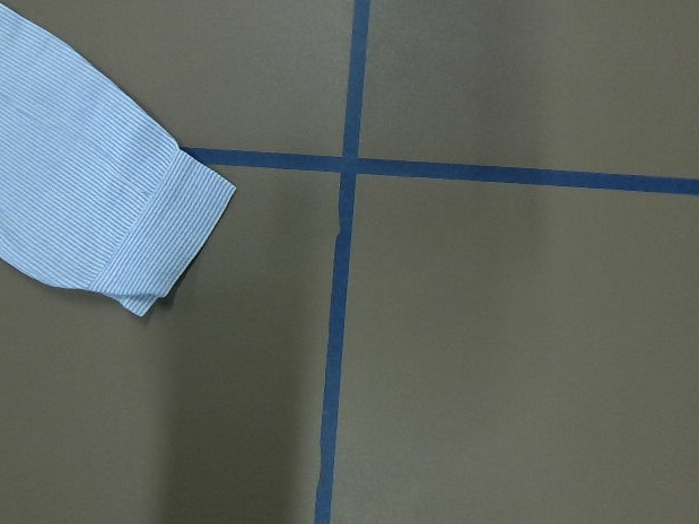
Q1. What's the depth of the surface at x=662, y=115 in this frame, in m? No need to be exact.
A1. 0.33 m.

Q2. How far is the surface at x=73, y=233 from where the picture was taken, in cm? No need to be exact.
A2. 34 cm.

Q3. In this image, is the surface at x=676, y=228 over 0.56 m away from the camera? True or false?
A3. False.

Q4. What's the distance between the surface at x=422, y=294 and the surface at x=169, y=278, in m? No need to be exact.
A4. 0.16 m.

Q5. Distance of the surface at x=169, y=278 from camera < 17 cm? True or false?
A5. False.

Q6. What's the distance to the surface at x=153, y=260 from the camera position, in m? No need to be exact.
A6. 0.33 m.

